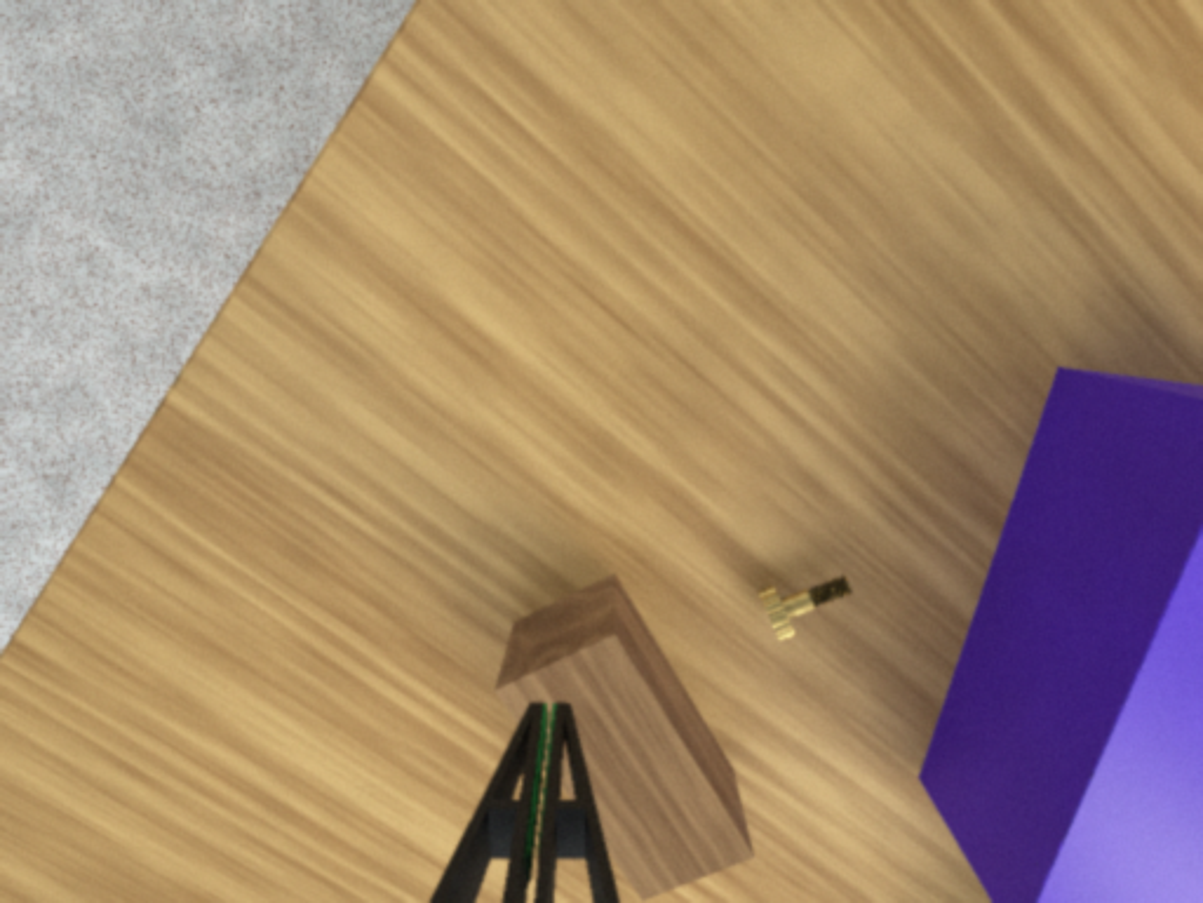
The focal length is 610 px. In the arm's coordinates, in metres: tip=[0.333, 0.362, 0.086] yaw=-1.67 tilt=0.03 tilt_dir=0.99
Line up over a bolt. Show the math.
Bolt: pixel (800, 603)
Spot straight below the gripper: (557, 662)
Gap right in the picture ≈ 0.065 m
Gap up in the picture ≈ 0.004 m
Picture right, in the arm's axes = (cos(yaw), sin(yaw)) = (cos(-1.67), sin(-1.67)) = (-0.099, -0.995)
Picture up, in the arm's axes = (-sin(yaw), cos(yaw)) = (0.995, -0.099)
Move = gap right × picture right + gap up × picture up = 0.065 × (-0.099, -0.995) + 0.004 × (0.995, -0.099) = (-0.002, -0.065) m
Goal = tip + move = (0.333, 0.362) + (-0.002, -0.065) = (0.331, 0.297) m
Length of the move = √((-0.002)² + (-0.065)²) = 0.065 m
Lined up already (within 0.02 m)? 0.065 ≥ 0.02, so no
